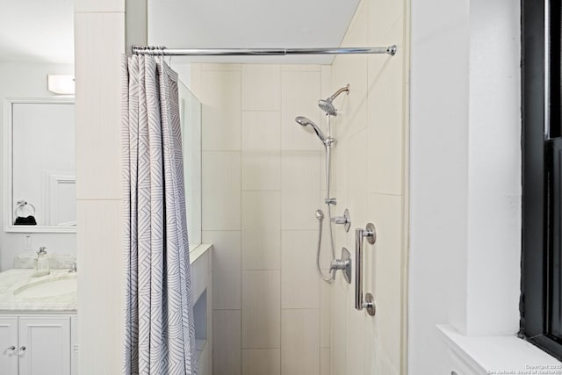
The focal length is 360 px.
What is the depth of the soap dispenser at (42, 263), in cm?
226.0
